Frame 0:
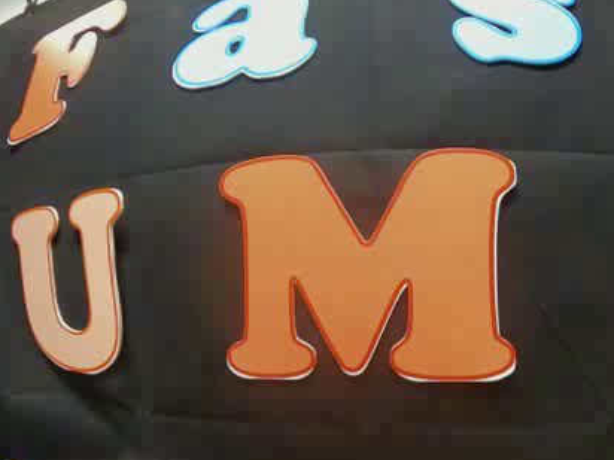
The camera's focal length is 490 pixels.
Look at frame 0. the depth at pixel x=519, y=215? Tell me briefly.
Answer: 19.8 in or so.
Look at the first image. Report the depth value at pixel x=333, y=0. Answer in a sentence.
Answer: It's roughly 24.5 in from the lens.
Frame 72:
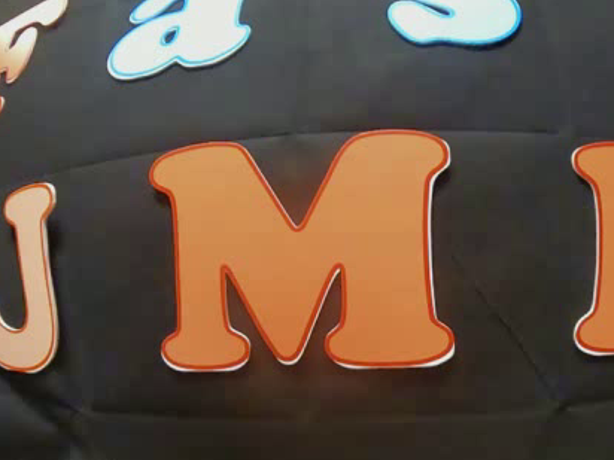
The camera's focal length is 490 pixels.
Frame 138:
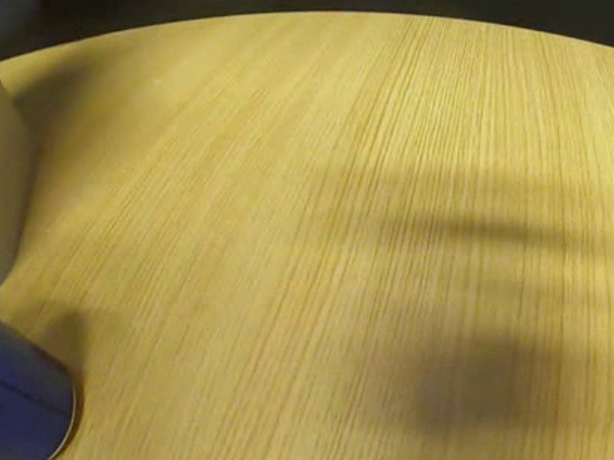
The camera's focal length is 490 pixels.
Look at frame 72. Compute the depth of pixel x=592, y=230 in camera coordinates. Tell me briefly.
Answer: Maybe 19.2 in.
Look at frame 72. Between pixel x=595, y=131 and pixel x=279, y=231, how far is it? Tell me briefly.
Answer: Approximately 15.8 in.
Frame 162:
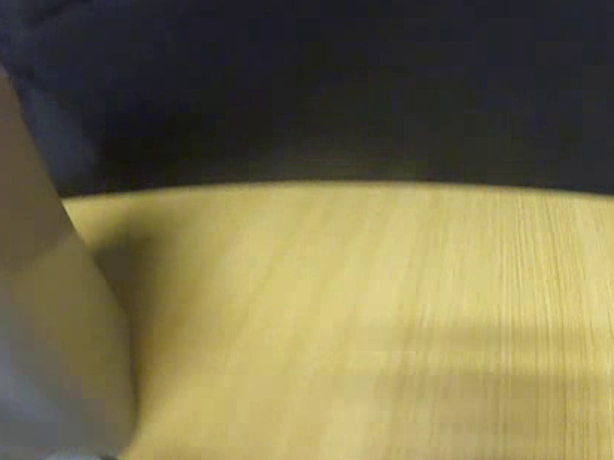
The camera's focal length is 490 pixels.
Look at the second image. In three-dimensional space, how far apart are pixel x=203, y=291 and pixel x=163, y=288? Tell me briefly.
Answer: 2.3 in or so.
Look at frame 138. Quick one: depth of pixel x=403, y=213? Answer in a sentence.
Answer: That's 9.1 in.
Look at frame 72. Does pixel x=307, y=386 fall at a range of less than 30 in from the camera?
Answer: yep
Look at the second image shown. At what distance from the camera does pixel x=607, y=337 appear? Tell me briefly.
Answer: Roughly 18.4 in.
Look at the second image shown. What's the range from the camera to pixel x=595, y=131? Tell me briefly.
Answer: 19.6 in from the camera.
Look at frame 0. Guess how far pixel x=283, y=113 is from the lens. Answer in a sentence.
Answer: Pixel x=283, y=113 sits about 23.8 in away.
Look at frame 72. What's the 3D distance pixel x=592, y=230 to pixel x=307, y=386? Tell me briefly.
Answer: Close to 15.5 in.
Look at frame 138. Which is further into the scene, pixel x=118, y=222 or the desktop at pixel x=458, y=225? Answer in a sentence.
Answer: Pixel x=118, y=222 is the farther one.
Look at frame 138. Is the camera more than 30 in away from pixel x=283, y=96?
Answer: nope
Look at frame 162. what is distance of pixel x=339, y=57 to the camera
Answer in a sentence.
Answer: The depth is 16.8 in.
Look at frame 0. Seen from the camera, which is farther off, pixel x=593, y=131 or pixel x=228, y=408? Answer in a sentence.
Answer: I think pixel x=228, y=408.
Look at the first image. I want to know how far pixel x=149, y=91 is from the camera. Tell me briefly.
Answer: Approximately 26.8 in.
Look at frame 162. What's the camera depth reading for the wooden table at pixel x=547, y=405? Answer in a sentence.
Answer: I'd say 10.7 in.
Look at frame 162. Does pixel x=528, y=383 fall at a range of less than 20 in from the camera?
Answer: yep
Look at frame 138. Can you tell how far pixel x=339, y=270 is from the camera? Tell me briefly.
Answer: Roughly 8.4 in.
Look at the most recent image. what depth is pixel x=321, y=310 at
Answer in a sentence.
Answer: Its depth is about 16.0 in.
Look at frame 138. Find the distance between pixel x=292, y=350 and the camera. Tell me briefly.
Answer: Roughly 7.5 in.
